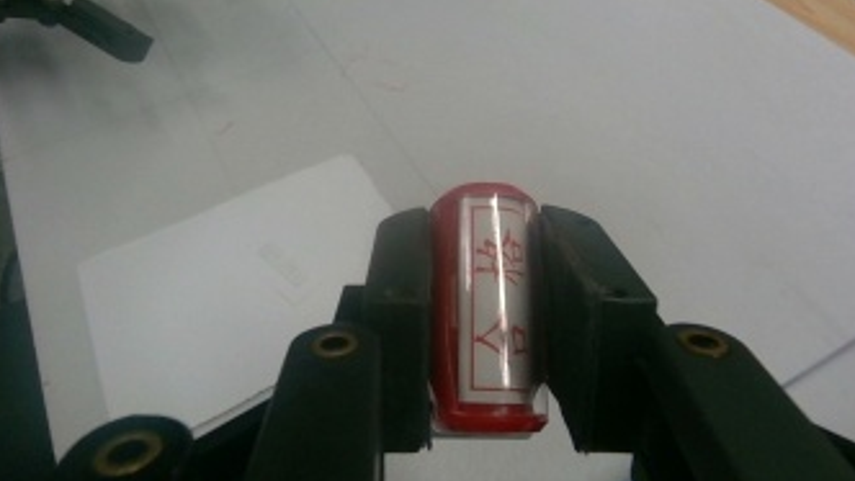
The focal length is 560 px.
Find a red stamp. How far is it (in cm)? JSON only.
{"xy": [488, 307], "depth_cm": 8.8}
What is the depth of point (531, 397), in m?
0.084
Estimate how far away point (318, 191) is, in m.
0.298
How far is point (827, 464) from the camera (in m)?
0.051
